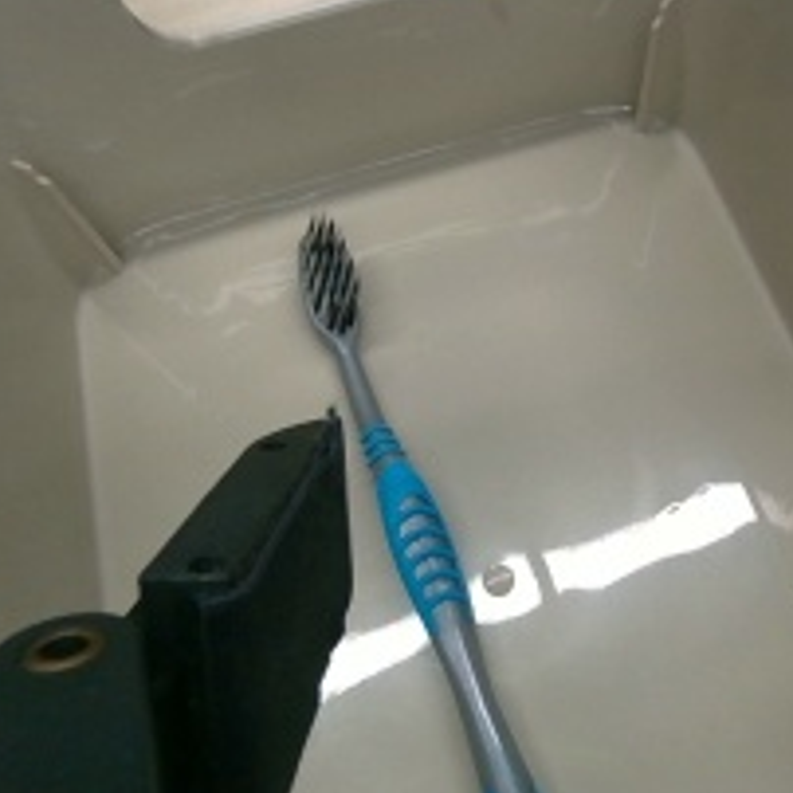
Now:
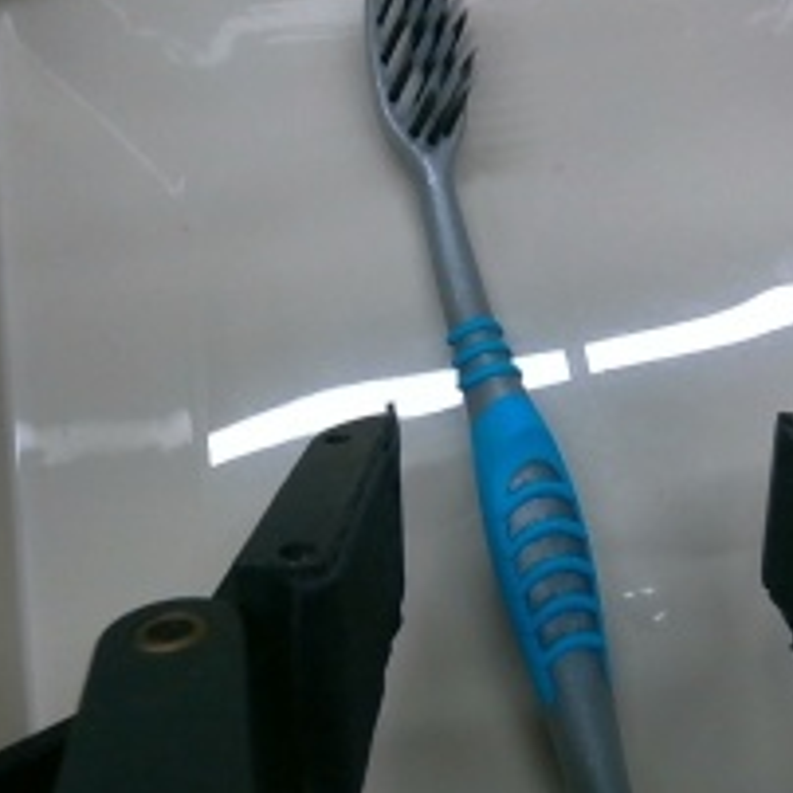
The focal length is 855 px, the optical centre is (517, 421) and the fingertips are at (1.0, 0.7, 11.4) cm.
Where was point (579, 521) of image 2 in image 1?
[443, 525]
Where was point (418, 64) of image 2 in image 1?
[327, 290]
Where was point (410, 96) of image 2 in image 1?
[325, 307]
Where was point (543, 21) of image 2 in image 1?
[406, 261]
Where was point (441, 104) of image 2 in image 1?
[343, 308]
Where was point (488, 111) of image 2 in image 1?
[377, 313]
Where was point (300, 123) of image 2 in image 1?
[266, 337]
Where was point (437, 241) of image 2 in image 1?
[350, 386]
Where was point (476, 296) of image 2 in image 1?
[376, 414]
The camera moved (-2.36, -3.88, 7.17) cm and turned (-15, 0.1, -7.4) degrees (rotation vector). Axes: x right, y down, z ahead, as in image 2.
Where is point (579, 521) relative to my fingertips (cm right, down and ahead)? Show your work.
In image 1: (443, 525)
Lens distortion: small
Without the rotation = (443, 525) rotated by (15, -0.1, 7.4) degrees = (443, 290)
Disparity in y = 290 - 521 = -231 px
Pixels from centre = 290 - 421 = -131 px
Depth = (focal length * move down - pixels from centre * move ahead) / disparity = (855 * (-3.88) - (-131) * 7.17) / (-231) = (-3317.4 - (-939.27)) / (-231) = -2378.13 / (-231) = 10.3 cm
Right of the camera = (x - centre x) * depth / focal length = (579 - 517) * 10.3 / 855 = 0.7 cm
Down from the camera = (y - centre y) * depth / focal length = (521 - 421) * 10.3 / 855 = 1.2 cm
From the fingertips = (right, down, depth) - fingertips = (0.7, 1.2, 10.3) - (1.0, 0.7, 11.4) = (-0.3, 0.5, -1.1) cm
Between the fingers? yes
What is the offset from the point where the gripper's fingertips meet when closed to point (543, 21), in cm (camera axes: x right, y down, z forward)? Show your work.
In image 1: (406, 261)
Lens distortion: small
Without the rotation = (406, 261) rotated by (15, -0.1, 7.4) degrees = (433, -3)
Disparity in x = 433 - 543 = -110 px
Pixels from centre = 433 - 517 = -84 px
Depth = (focal length * move right - pixels from centre * move ahead) / disparity = (855 * (-2.36) - (-84) * 7.17) / (-110) = (-2017.8 - (-602.28)) / (-110) = -1415.52 / (-110) = 12.9 cm
Right of the camera = (x - centre x) * depth / focal length = (543 - 517) * 12.9 / 855 = 0.4 cm
Down from the camera = (y - centre y) * depth / focal length = (21 - 421) * 12.9 / 855 = -6.0 cm
From the fingertips = (right, down, depth) - fingertips = (0.4, -6.0, 12.9) - (1.0, 0.7, 11.4) = (-0.6, -6.7, 1.5) cm
Between the fingers? no
